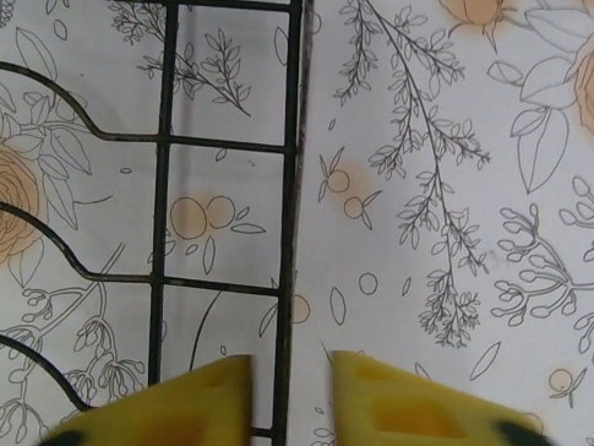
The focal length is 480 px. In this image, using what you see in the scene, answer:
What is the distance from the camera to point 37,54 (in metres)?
0.141

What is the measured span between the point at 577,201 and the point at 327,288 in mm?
78

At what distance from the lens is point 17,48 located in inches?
5.56

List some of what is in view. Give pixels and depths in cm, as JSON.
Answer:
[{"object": "rack", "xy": [287, 215], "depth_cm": 14.4}]

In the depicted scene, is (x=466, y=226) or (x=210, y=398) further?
(x=466, y=226)

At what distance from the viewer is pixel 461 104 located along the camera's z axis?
5.57 inches

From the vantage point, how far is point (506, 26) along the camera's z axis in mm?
140

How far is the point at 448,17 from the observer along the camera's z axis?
140 millimetres

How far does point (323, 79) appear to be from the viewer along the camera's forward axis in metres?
0.141

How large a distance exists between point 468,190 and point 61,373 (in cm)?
13.6

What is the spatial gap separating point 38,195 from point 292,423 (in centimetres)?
10.5

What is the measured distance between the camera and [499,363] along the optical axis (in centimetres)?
14.6

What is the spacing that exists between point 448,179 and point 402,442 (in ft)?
0.314

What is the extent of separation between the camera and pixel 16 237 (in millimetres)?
145

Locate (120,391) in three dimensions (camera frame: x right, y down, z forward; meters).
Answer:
(-0.055, 0.052, 0.147)

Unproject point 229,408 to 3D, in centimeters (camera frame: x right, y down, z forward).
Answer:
(-1.0, 2.8, 7.3)

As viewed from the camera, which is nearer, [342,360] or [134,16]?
[342,360]
